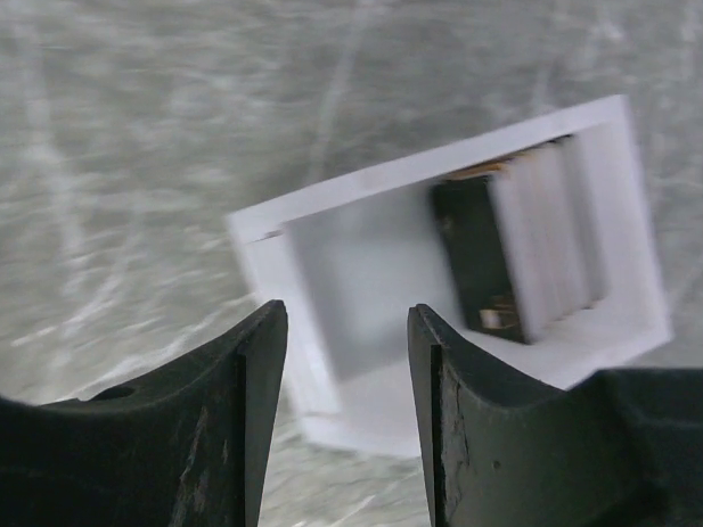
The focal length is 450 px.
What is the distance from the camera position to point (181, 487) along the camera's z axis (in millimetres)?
67

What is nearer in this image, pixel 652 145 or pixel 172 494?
pixel 172 494

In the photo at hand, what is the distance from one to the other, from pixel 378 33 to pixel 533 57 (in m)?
0.098

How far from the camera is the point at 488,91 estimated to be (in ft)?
0.858

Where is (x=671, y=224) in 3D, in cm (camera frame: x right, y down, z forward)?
(22.2, -2.7, 30.1)

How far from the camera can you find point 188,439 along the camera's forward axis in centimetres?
6.9

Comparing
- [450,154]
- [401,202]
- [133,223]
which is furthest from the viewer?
[401,202]

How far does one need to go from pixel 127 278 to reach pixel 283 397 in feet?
0.344

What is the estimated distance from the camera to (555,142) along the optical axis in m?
0.214

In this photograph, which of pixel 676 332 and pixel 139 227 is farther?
pixel 676 332

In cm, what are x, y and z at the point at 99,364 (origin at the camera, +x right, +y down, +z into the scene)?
(-12.9, 5.2, 23.2)

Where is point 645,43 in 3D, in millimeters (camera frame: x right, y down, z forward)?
(191, -143, 281)

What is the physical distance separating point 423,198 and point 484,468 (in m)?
0.209

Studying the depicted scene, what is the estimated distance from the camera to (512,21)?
0.852 ft

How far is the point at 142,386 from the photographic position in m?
0.084

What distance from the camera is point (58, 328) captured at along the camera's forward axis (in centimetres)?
22.6

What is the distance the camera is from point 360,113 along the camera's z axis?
0.247 m

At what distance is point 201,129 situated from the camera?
230 millimetres

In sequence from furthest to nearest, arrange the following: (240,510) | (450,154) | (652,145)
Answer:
(652,145), (450,154), (240,510)

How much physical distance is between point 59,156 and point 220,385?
192mm

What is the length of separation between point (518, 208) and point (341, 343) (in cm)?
12.1

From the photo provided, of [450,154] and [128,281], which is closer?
[450,154]

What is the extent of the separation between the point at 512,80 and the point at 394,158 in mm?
89
